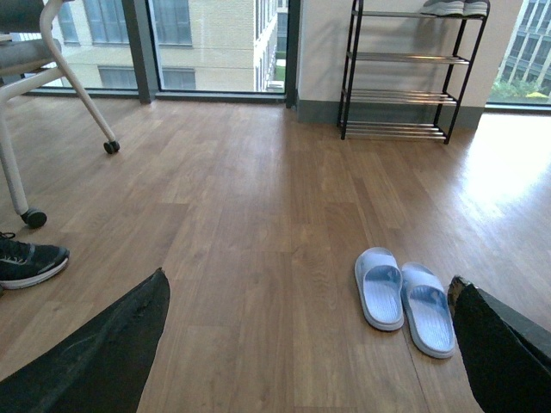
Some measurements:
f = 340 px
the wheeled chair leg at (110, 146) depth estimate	4.7 ft
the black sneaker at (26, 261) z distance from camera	2.7 ft
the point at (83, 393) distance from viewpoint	0.2 ft
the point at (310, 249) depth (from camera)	2.9 ft
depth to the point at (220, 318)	2.3 ft
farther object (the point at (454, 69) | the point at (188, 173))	The point at (454, 69)
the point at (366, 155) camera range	4.8 ft
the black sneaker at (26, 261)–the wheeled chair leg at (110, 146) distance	2.5 ft
